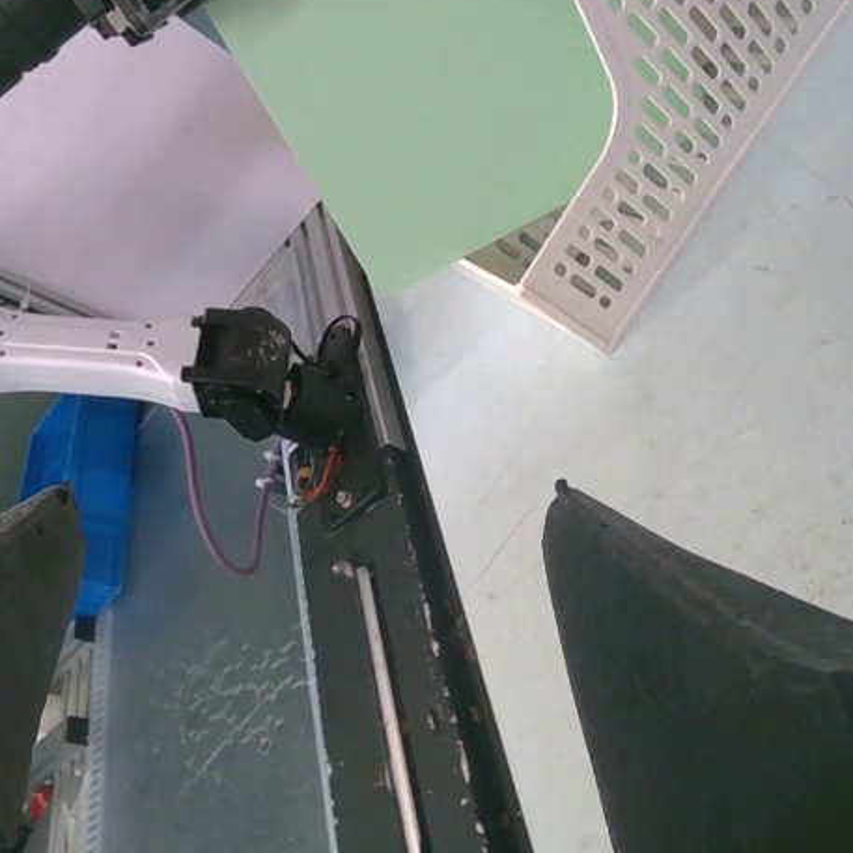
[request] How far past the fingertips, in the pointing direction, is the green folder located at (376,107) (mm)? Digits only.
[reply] 353
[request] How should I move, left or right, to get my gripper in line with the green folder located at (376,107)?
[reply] right
